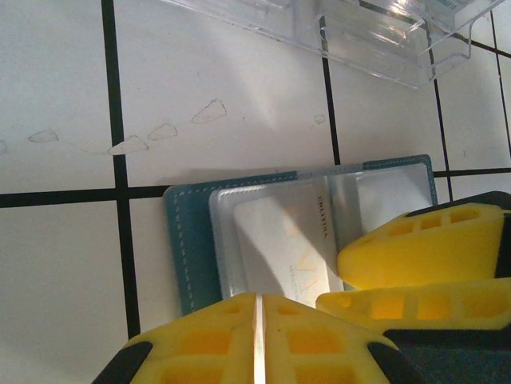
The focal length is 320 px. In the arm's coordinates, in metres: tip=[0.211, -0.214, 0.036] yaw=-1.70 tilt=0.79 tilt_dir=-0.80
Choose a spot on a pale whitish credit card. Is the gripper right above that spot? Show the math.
Pale whitish credit card: at (286, 240)
Spot straight below the gripper: (225, 297)
Gap right in the picture ≈ 0.024 m
Gap up in the picture ≈ 0.020 m
Picture right, in the arm's axes = (cos(yaw), sin(yaw)) = (cos(-1.70), sin(-1.70)) = (-0.129, -0.992)
Picture up, in the arm's axes = (-sin(yaw), cos(yaw)) = (0.992, -0.129)
Move = gap right × picture right + gap up × picture up = 0.024 × (-0.129, -0.992) + 0.020 × (0.992, -0.129) = (0.017, -0.026) m
New position = tip + move = (0.211, -0.214) + (0.017, -0.026) = (0.228, -0.240) m
Distance to move = √(0.017² + (-0.026)²) = 0.031 m
Lined up (within 0.02 m)? 0.031 ≥ 0.02, so no
